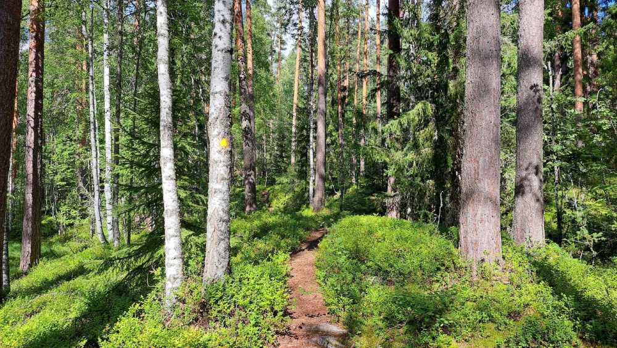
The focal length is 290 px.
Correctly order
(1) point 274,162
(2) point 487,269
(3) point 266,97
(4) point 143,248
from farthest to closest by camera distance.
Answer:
(1) point 274,162, (3) point 266,97, (4) point 143,248, (2) point 487,269

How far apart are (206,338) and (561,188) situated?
10245 mm

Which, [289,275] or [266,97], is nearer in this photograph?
[289,275]

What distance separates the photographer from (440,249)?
19.6 feet

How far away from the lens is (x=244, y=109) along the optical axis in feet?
44.2

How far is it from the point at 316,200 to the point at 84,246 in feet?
40.8

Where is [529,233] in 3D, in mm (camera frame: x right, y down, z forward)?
(4888, 1309, 6492)

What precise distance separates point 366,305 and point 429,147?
19.1 ft

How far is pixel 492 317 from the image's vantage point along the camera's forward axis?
13.4ft

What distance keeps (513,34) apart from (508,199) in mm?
6583

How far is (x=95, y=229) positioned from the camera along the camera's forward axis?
18094 mm

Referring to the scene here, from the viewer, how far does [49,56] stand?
2003cm

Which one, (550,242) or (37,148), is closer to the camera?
(550,242)

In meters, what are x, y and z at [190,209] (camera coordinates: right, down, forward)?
(-2.91, 0.88, 7.23)

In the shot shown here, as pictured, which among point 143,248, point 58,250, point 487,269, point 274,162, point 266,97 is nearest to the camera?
point 487,269

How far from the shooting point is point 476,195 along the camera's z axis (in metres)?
5.39

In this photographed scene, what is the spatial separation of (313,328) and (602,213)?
897cm

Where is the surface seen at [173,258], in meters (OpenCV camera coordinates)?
(-2.31, 1.45, 5.04)

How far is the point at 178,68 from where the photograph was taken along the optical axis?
32.3 feet

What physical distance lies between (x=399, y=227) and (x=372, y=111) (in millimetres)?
31597

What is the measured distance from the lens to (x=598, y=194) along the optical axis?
9.02 metres

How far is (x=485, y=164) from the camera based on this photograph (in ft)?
17.7

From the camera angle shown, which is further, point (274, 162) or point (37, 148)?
point (274, 162)
